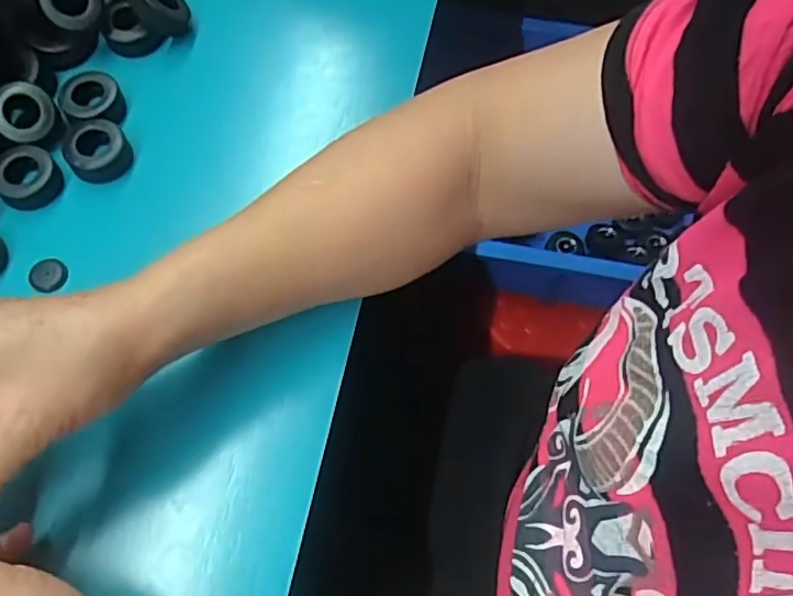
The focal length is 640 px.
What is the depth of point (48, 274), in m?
0.365
